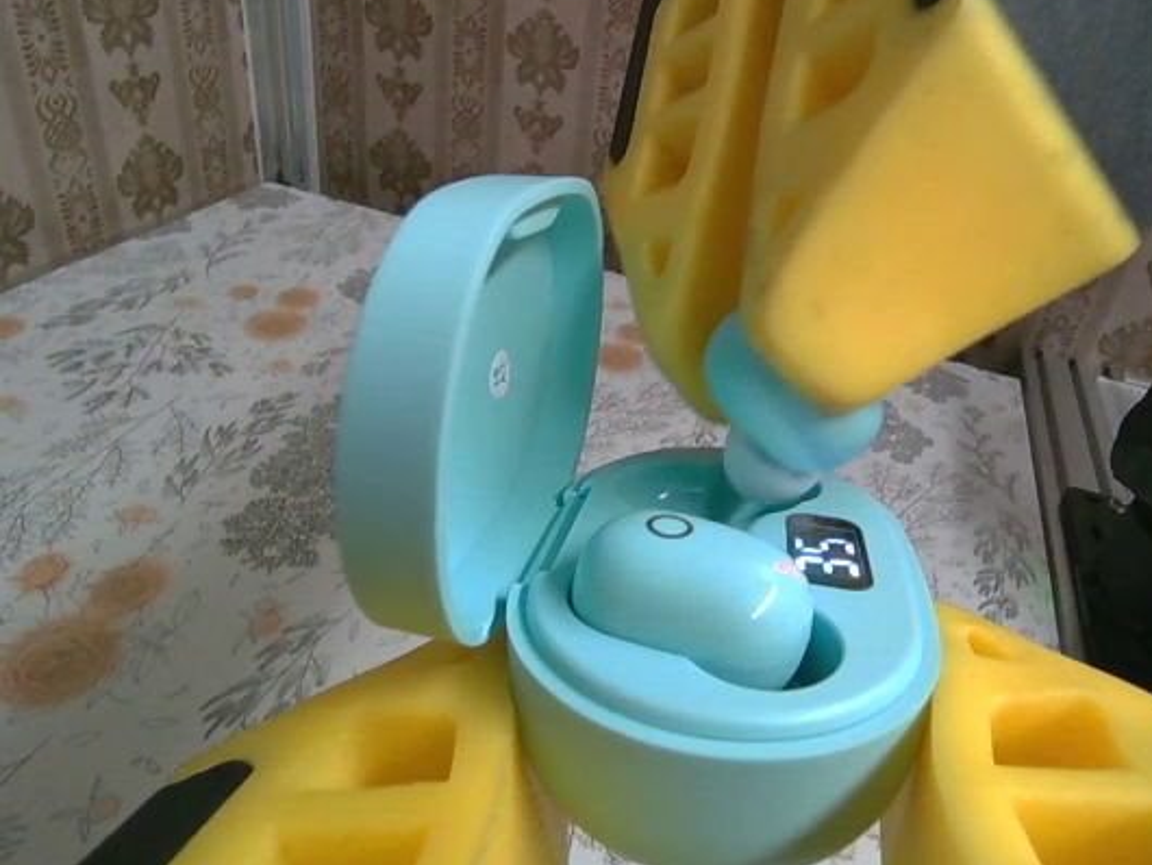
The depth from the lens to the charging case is 6.0 centimeters.
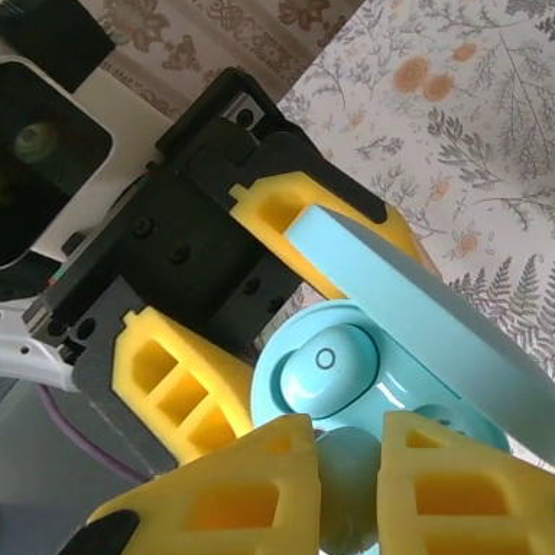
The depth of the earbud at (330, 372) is 11.0 centimeters.
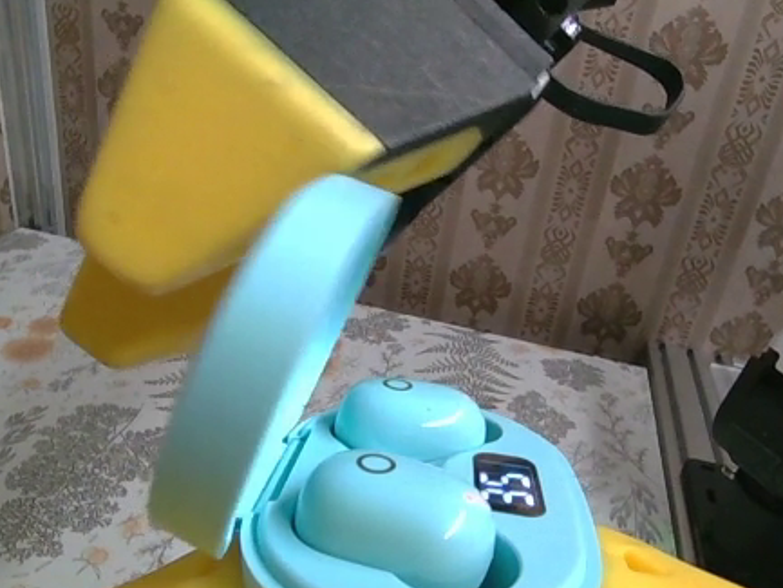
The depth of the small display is 8.7 centimeters.
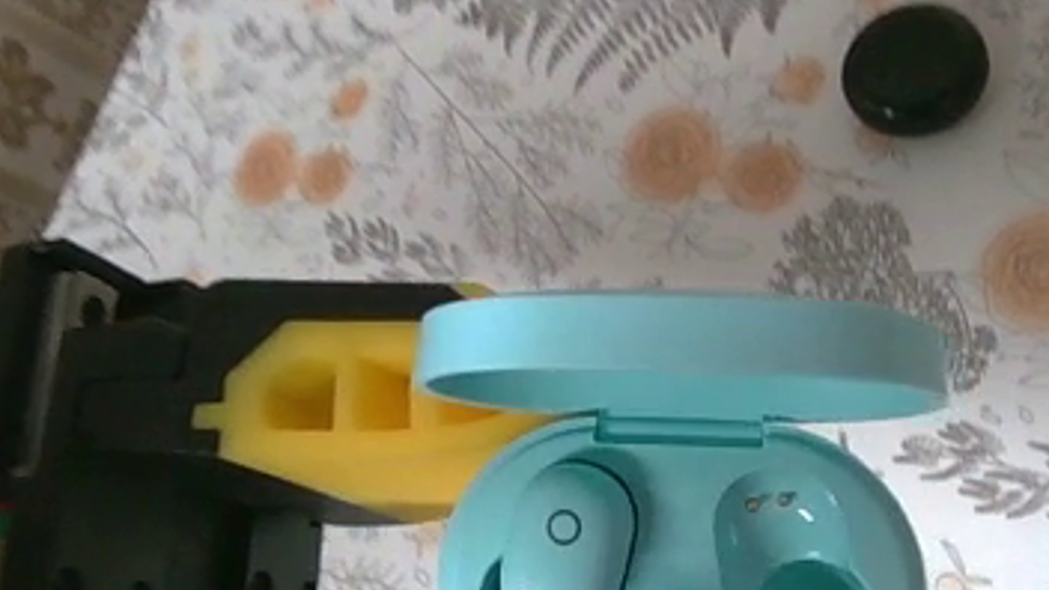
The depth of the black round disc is 39.6 centimeters.
